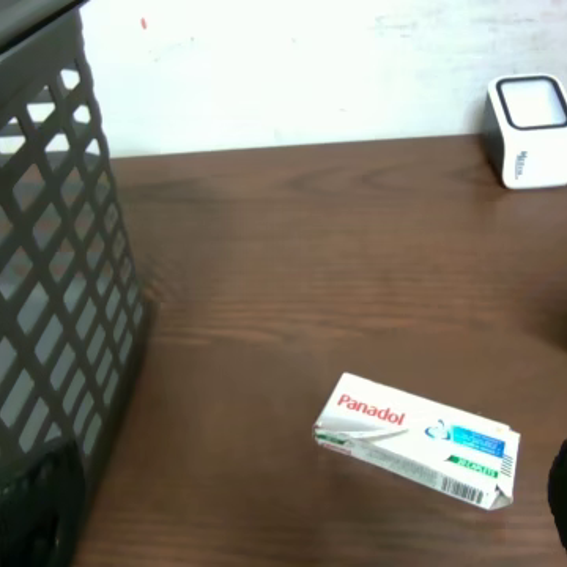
the Panadol box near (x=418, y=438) lateral displacement from the gripper axis: right: 66 mm
depth to the Panadol box: 335 mm
